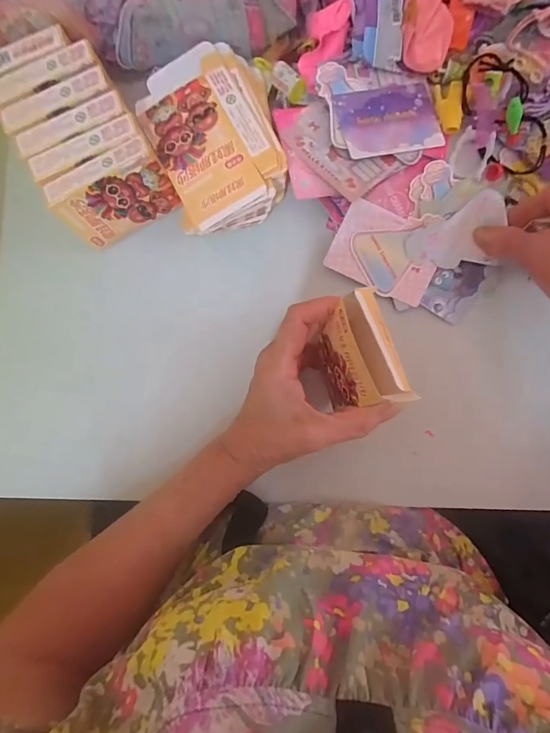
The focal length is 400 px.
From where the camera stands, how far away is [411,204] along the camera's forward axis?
33.8cm

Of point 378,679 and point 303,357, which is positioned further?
point 303,357

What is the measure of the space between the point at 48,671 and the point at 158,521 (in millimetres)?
103

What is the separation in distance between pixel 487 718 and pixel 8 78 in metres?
0.503

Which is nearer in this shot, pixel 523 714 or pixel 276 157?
pixel 523 714

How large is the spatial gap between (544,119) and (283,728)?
44.6 centimetres

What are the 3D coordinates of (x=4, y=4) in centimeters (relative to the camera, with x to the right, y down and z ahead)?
(-20.0, -26.7, 29.4)

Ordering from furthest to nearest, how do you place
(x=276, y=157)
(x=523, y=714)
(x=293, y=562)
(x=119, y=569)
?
(x=276, y=157), (x=119, y=569), (x=293, y=562), (x=523, y=714)

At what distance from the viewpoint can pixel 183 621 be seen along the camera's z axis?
21.7cm

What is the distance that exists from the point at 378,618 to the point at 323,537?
0.239 feet

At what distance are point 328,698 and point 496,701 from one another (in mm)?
77

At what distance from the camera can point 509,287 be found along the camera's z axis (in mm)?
332

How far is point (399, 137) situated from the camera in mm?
336

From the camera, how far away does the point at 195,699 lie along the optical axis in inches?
6.69

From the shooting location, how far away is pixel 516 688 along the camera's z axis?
18.8 cm

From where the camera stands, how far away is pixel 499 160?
1.127 feet

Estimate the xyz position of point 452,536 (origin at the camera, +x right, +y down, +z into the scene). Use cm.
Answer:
(14.3, 13.6, 32.0)

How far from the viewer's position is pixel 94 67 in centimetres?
30.6

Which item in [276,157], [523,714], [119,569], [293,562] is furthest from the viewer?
[276,157]

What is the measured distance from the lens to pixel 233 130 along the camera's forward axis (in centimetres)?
31.6

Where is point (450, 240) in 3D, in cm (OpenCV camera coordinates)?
(14.4, -10.3, 32.6)

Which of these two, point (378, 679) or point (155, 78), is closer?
point (378, 679)

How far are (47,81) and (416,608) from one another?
0.459 m
